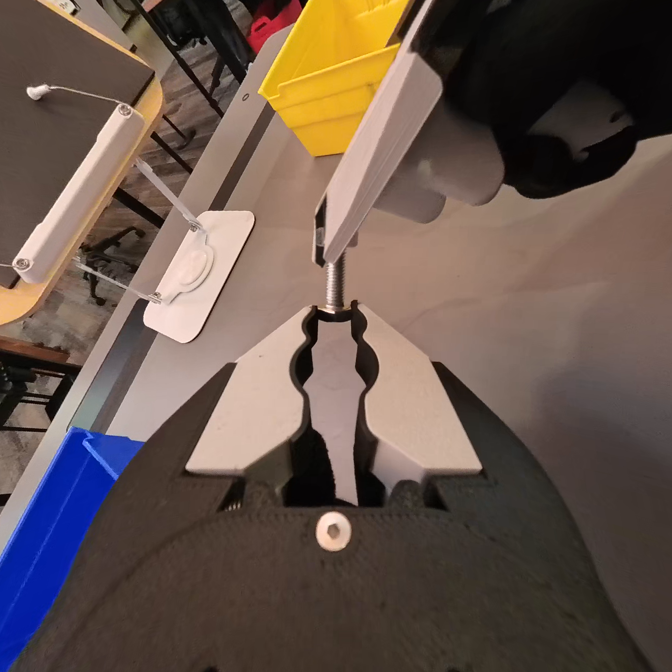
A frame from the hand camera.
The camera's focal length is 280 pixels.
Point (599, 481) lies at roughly 0.170 metres from the camera.
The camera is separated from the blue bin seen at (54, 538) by 0.275 metres.
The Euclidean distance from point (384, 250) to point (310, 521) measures 0.287 metres.
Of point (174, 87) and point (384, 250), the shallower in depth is point (384, 250).
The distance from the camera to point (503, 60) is 0.086 metres.
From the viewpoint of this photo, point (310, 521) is 0.051 metres away.
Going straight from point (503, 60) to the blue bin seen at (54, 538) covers 0.470 metres.
